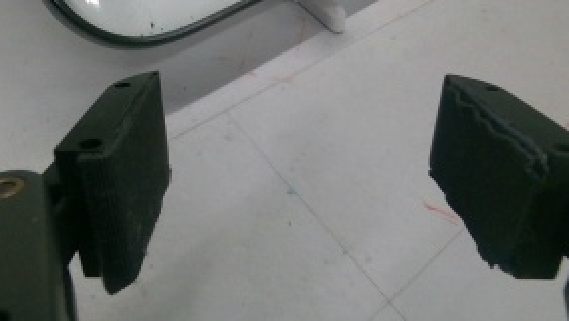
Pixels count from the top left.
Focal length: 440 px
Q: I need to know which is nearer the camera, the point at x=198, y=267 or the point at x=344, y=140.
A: The point at x=198, y=267
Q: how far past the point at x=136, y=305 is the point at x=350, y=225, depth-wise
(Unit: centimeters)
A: Around 3 centimetres
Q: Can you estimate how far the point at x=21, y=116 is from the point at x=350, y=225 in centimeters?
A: Around 13 centimetres
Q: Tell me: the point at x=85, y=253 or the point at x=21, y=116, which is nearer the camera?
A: The point at x=85, y=253
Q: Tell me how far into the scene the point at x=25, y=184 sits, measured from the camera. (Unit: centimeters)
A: Around 8 centimetres
